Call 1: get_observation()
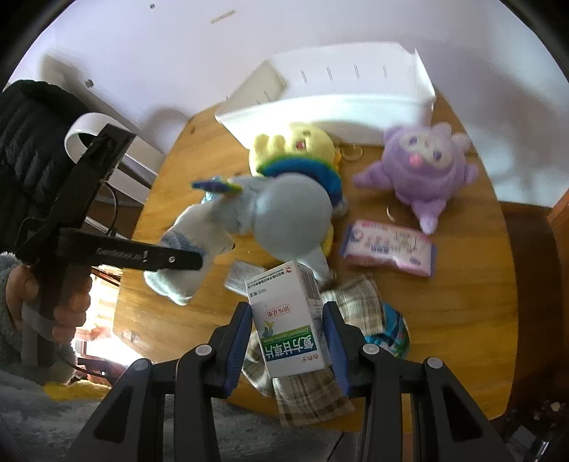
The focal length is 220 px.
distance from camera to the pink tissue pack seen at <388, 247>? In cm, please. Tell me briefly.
Maybe 16.4 cm.

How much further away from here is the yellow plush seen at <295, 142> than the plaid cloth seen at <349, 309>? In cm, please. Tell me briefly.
6.5 cm, approximately.

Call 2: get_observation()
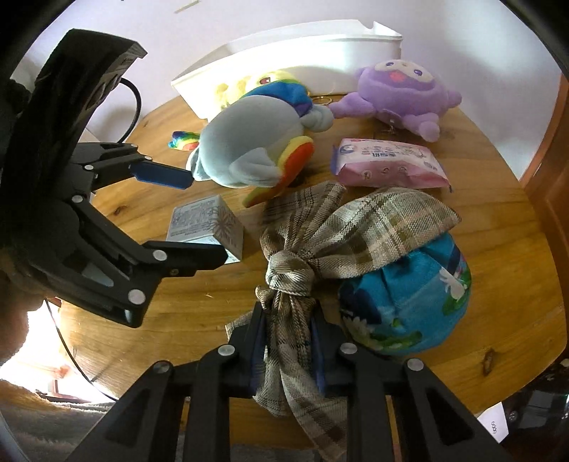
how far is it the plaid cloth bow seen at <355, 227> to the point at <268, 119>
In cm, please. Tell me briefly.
Around 7.5 cm.

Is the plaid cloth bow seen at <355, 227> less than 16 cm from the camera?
Yes

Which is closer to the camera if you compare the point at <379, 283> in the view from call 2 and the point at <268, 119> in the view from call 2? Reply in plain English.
Looks like the point at <379, 283> in the view from call 2.

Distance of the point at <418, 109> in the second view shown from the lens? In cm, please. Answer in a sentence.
The point at <418, 109> in the second view shown sits about 11.3 cm away.

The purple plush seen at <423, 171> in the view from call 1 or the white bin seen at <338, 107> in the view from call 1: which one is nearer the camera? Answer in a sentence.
The purple plush is closer to the camera.

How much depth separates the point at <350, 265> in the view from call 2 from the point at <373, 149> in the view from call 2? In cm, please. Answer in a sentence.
Depth difference is 2.5 cm.

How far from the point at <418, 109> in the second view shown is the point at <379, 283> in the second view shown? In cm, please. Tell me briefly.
13.1 cm

